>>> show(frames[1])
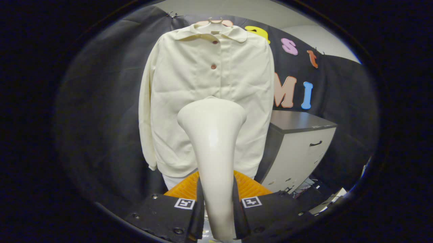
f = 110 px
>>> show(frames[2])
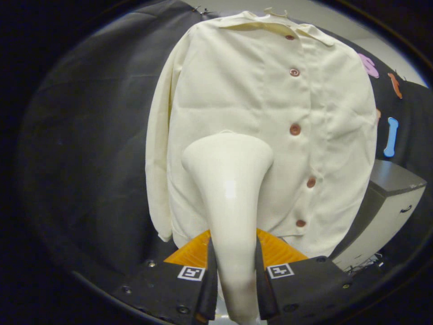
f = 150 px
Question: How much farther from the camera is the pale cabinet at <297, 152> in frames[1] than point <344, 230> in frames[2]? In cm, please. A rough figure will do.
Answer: 18 cm

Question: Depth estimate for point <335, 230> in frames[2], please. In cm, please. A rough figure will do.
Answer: about 17 cm

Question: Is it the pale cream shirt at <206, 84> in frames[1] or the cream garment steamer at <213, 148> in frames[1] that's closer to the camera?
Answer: the cream garment steamer

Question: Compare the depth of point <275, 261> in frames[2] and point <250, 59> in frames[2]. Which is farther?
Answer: point <250, 59> in frames[2]

